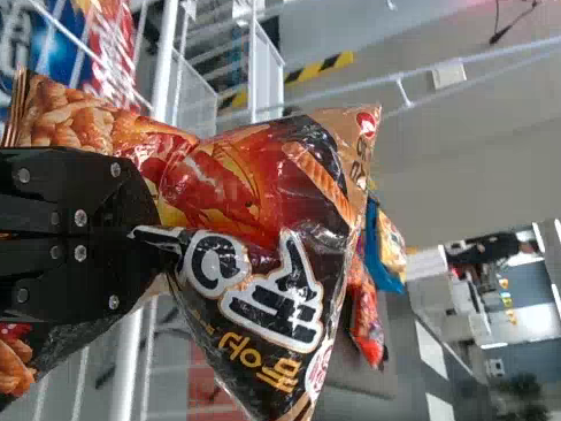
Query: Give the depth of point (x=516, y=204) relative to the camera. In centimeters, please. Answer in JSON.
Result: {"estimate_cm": 189.8}
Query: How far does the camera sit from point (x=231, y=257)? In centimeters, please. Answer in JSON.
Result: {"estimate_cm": 13.4}
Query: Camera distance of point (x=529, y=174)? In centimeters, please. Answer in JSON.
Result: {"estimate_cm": 171.3}
